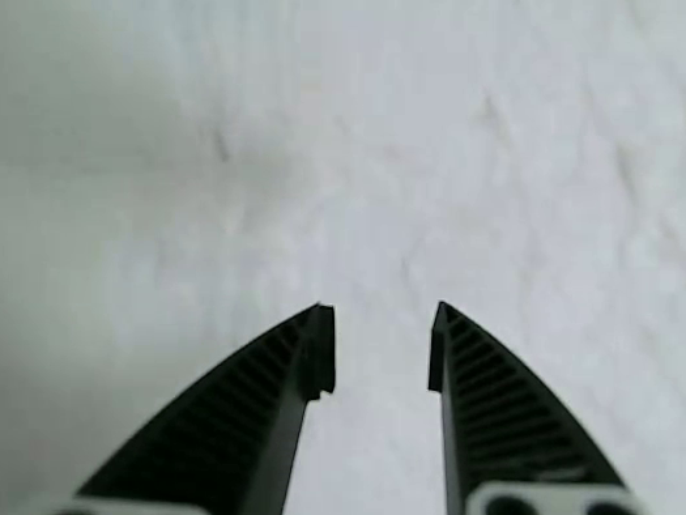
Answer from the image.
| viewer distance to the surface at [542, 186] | 165 mm. |
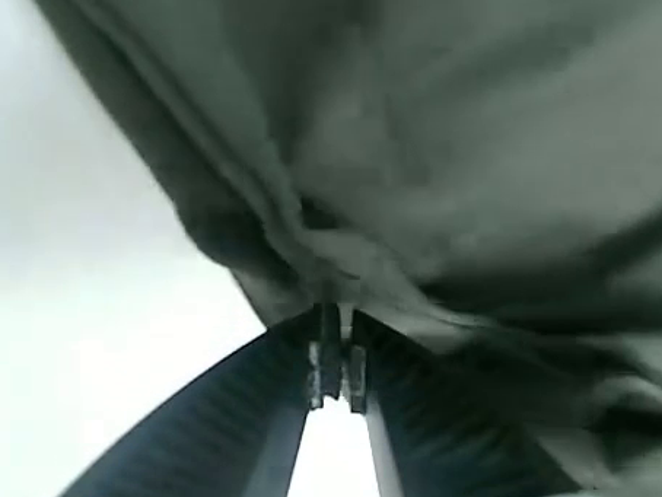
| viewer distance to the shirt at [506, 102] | 126 mm. |
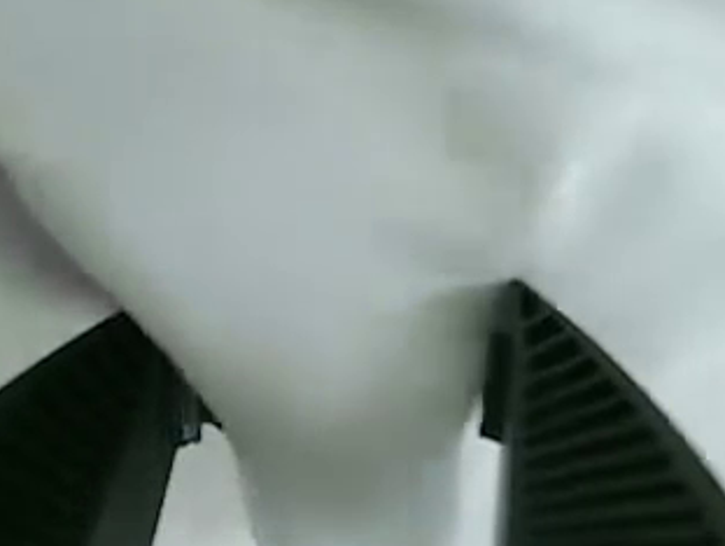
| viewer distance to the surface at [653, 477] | 114 mm. |
